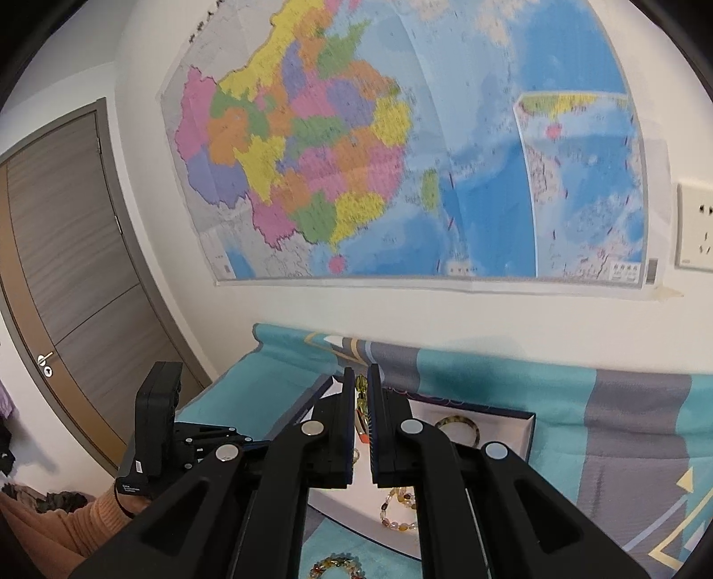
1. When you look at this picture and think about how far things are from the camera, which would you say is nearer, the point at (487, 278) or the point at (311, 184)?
the point at (487, 278)
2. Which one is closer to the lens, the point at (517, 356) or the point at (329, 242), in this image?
the point at (517, 356)
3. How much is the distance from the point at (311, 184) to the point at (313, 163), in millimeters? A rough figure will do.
32 mm
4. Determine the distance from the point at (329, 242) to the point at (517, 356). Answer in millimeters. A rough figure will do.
306 mm
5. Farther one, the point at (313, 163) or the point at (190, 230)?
the point at (190, 230)
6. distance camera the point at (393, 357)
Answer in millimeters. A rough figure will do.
405 mm
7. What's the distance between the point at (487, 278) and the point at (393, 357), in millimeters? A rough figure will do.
189 mm
